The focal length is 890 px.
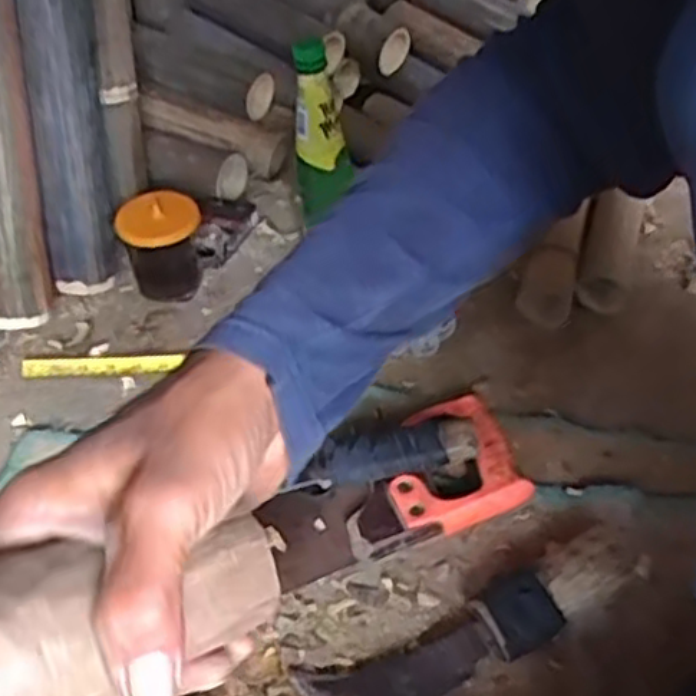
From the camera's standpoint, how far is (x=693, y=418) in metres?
0.744

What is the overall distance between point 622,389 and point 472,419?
16.4 cm

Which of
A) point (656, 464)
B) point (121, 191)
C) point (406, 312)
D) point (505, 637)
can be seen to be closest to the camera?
point (406, 312)

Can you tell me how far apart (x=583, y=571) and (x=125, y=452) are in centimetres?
39.7

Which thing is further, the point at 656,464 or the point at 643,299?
the point at 643,299

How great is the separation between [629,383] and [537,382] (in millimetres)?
81

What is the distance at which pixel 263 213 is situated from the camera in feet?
3.241

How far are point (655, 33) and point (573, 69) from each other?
0.125ft

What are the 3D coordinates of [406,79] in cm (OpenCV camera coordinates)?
(7.0, -31.7, 105.7)

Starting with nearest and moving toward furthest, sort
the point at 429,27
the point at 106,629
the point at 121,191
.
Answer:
the point at 106,629, the point at 121,191, the point at 429,27

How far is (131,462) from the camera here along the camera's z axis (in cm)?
30.1

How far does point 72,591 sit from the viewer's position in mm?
282

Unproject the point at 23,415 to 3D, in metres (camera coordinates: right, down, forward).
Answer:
(-0.287, 0.060, 0.798)

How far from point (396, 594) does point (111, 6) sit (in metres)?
0.625

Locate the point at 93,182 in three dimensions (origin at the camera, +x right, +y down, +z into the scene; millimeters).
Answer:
(-242, -157, 862)

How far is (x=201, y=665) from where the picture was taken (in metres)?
0.315

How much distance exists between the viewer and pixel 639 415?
757mm

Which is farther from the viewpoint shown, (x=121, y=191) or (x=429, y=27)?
(x=429, y=27)

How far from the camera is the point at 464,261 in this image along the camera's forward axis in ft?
1.263

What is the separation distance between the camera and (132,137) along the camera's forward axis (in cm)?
93.8

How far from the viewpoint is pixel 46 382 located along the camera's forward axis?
2.724ft

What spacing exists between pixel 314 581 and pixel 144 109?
2.004ft

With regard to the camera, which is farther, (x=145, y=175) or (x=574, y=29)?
(x=145, y=175)
